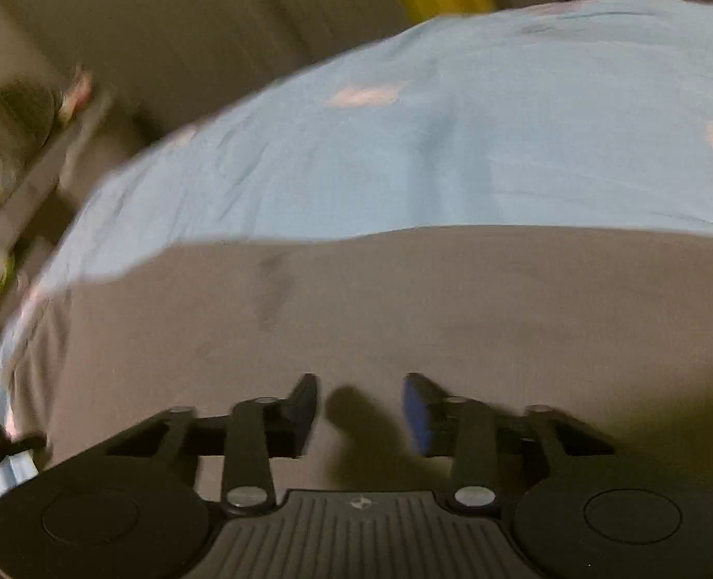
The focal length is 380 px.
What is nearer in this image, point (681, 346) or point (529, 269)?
point (681, 346)

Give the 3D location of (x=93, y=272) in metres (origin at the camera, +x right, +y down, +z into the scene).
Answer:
(-0.426, -0.031, 0.515)

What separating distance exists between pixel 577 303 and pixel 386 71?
32.5 cm

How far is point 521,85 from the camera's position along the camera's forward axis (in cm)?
22.8

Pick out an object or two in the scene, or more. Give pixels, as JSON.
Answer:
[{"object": "pants", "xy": [409, 315]}]

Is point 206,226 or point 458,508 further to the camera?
point 206,226

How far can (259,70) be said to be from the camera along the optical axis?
123.5 centimetres

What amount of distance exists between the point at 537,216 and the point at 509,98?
11.6 centimetres

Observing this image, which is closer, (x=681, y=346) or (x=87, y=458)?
(x=87, y=458)

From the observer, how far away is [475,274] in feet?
0.529

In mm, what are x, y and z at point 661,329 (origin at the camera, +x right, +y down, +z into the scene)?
(117, 14, 111)

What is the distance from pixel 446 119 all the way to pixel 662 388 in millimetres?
215

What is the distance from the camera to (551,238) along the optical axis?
15.5 cm

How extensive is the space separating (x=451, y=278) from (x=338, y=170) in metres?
0.151

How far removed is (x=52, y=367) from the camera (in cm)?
33.6

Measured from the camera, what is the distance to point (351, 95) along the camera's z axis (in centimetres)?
35.0

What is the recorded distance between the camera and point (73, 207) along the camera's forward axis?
1370 mm

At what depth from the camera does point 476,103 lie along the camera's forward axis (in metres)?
0.240
